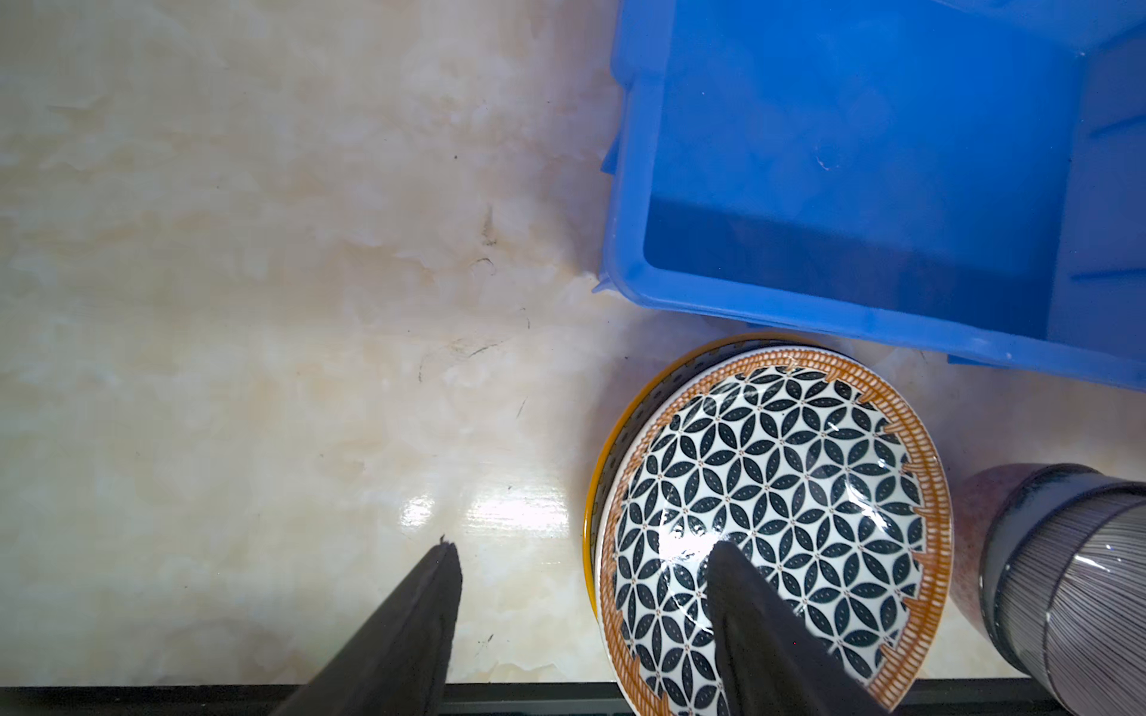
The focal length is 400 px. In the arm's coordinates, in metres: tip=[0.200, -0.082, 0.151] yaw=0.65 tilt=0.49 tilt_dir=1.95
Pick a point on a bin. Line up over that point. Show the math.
Bin: pixel (836, 156)
Going straight down, the gripper lands at: (538, 437)
Offset right in the image ≈ 0.191 m
Offset up in the image ≈ 0.166 m
Image right, in the arm's axes = (cos(yaw), sin(yaw)) = (cos(0.65), sin(0.65)) = (0.796, 0.605)
Image up, in the arm's axes = (-sin(yaw), cos(yaw)) = (-0.605, 0.796)
Move = offset right · image right + offset up · image up = 0.191 · (0.796, 0.605) + 0.166 · (-0.605, 0.796) = (0.052, 0.248) m
New position = tip + move = (0.200, -0.082) + (0.052, 0.248) = (0.252, 0.166) m
Distance to move = √(0.052² + 0.248²) = 0.253 m
Lined up before the move (within 0.02 m)? 0.253 ≥ 0.02, so no
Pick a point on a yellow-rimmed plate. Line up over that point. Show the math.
Yellow-rimmed plate: pixel (618, 453)
Going straight down, the gripper lands at: (538, 437)
Offset right in the image ≈ 0.038 m
Offset up in the image ≈ 0.000 m
Image right, in the arm's axes = (cos(yaw), sin(yaw)) = (cos(0.65), sin(0.65)) = (0.796, 0.605)
Image up, in the arm's axes = (-sin(yaw), cos(yaw)) = (-0.605, 0.796)
Move = offset right · image right + offset up · image up = 0.038 · (0.796, 0.605) + 0.000 · (-0.605, 0.796) = (0.030, 0.023) m
New position = tip + move = (0.200, -0.082) + (0.030, 0.023) = (0.230, -0.059) m
Distance to move = √(0.030² + 0.023²) = 0.038 m
Lined up before the move (within 0.02 m)? 0.038 ≥ 0.02, so no
